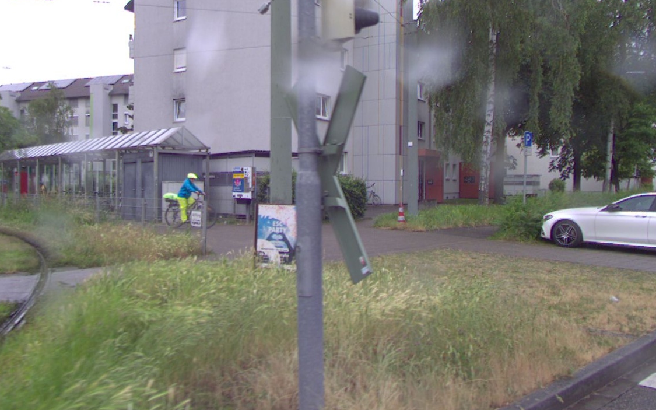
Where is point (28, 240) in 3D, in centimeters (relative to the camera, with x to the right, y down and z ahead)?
(-773, 89, 1405)

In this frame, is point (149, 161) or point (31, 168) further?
point (31, 168)

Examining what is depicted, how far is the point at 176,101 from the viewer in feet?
99.9

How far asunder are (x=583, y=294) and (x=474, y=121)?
13356 millimetres

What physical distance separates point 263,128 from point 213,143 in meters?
3.17

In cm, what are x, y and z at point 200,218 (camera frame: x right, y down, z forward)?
(-275, 29, 1219)

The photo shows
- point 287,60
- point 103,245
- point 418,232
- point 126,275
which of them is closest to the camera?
point 126,275

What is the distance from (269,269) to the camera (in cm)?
647

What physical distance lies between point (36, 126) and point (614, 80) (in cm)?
6210

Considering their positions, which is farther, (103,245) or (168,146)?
(168,146)

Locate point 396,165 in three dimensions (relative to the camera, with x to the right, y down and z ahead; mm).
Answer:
(3470, -1964, 30844)

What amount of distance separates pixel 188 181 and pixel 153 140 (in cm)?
320

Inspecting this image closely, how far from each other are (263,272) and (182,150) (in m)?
13.2

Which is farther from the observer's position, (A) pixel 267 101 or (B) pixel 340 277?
(A) pixel 267 101

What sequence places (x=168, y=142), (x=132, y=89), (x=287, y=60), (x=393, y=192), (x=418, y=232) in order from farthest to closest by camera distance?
(x=132, y=89) > (x=393, y=192) > (x=168, y=142) > (x=418, y=232) > (x=287, y=60)

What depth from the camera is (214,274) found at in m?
6.85

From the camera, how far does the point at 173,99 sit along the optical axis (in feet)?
99.1

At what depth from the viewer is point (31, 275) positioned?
877cm

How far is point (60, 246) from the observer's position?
11.7 m

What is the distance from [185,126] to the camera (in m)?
19.6

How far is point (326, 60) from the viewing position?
3.50 m

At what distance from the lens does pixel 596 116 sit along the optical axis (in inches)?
1399

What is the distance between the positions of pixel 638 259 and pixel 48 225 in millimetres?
14537
